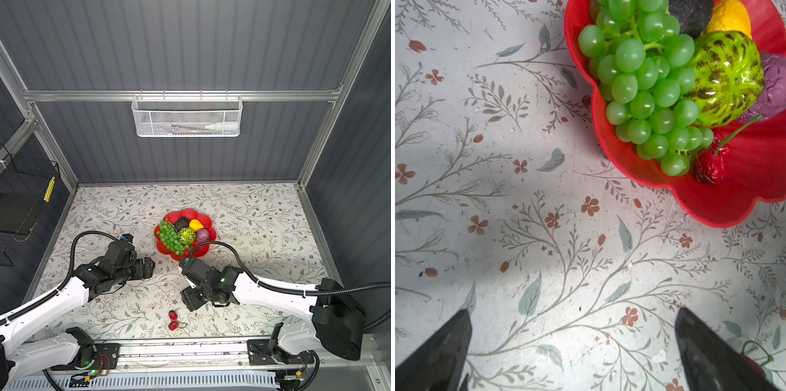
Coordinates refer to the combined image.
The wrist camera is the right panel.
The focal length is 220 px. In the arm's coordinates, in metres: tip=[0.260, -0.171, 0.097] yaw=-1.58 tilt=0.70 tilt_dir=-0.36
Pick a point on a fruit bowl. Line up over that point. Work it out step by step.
Fruit bowl: pixel (749, 176)
Going straight down, the gripper lands at: (540, 285)
Gap right in the picture ≈ 0.201 m
Gap up in the picture ≈ 0.089 m
Picture right, in the arm's axes = (cos(yaw), sin(yaw)) = (cos(-1.58), sin(-1.58)) = (-0.009, -1.000)
Picture up, in the arm's axes = (-sin(yaw), cos(yaw)) = (1.000, -0.009)
Move = gap right * picture right + gap up * picture up = 0.201 * (-0.009, -1.000) + 0.089 * (1.000, -0.009) = (0.087, -0.202) m
Goal = tip + move = (0.260, -0.171) + (0.087, -0.202) = (0.347, -0.373) m
Distance to move = sqrt(0.087^2 + (-0.202)^2) = 0.220 m
Lined up before the move (within 0.02 m)? 0.220 >= 0.02, so no
